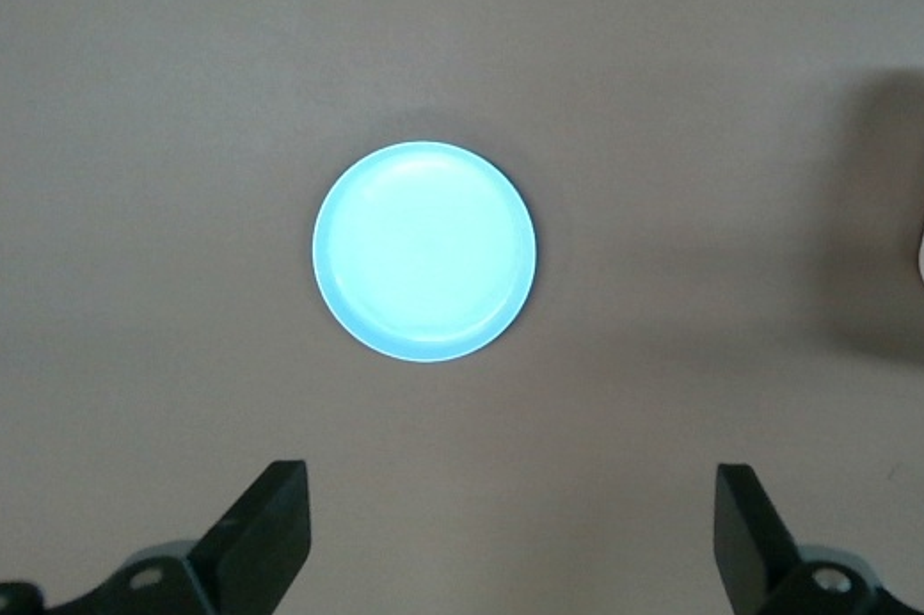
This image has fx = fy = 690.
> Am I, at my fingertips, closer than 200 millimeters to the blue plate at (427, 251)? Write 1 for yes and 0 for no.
0
